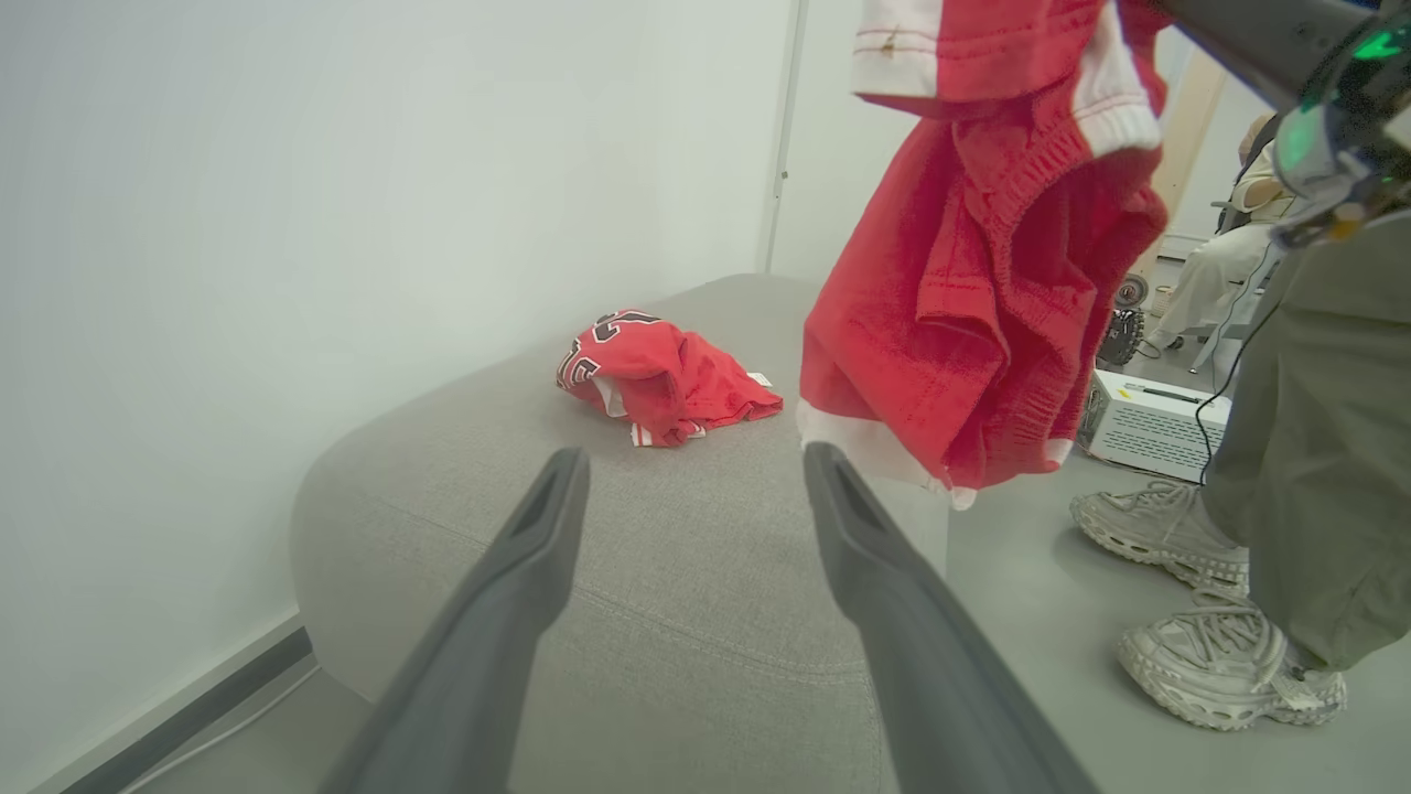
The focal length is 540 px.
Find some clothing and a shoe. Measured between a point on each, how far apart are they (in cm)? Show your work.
Clothing: pixel (1011, 222), depth ≈ 18.4 cm
Shoe: pixel (1149, 525), depth ≈ 89.9 cm
Gap in the image plane ≈ 69.8 cm
Depth gap = 89.9 - 18.4 = 71.5 cm
Straight-line distance = √(gap in the image plane² + depth gap²) = √(69.8² + 71.5²) = 99.9 cm
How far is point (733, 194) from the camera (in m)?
1.400
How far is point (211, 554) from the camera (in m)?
0.539
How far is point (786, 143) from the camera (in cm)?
154.2
